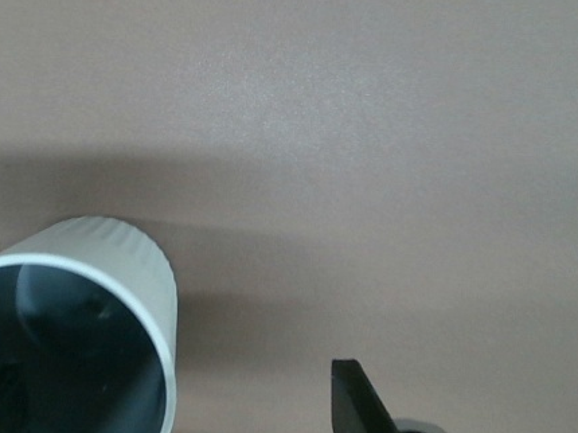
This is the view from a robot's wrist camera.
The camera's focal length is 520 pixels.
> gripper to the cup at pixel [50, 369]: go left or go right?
Left.
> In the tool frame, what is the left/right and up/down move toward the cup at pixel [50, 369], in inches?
2.3 inches to the left, 1.0 inches down.
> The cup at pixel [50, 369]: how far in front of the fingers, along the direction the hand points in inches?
2.2 inches.
